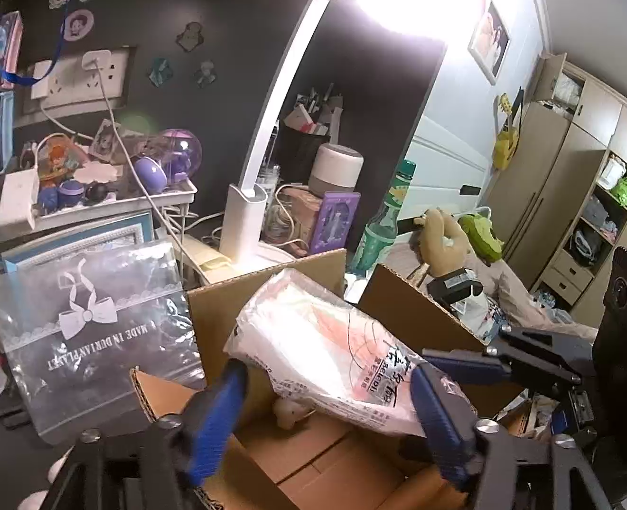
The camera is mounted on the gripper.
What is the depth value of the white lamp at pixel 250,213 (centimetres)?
about 41.1 centimetres
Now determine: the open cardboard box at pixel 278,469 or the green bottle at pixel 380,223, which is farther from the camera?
the green bottle
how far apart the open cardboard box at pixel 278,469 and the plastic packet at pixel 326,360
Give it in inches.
about 7.6 inches
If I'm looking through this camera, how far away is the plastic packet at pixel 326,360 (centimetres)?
about 10.7 centimetres
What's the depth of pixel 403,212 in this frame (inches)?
about 35.1 inches
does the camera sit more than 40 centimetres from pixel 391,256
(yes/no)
yes
